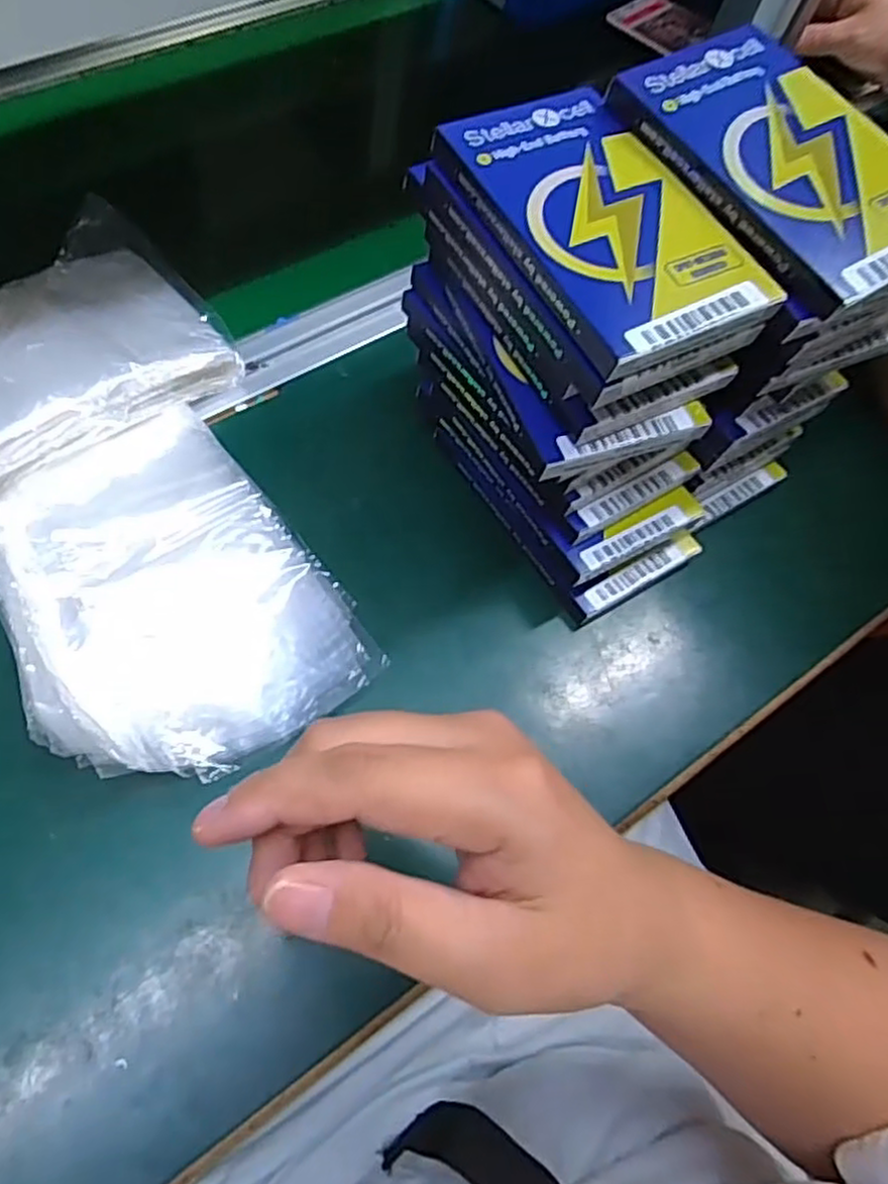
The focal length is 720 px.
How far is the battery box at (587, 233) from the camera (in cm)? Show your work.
Edges: (488, 114), (718, 355)
Physical size ≈ 13.1 cm
Size in the image = √((718 − 488)² + (355 − 114)²) = 333 px
Distance = focal length × physical size ÷ size in the image = 720 × 13.1 ÷ 333 = 28.3 cm
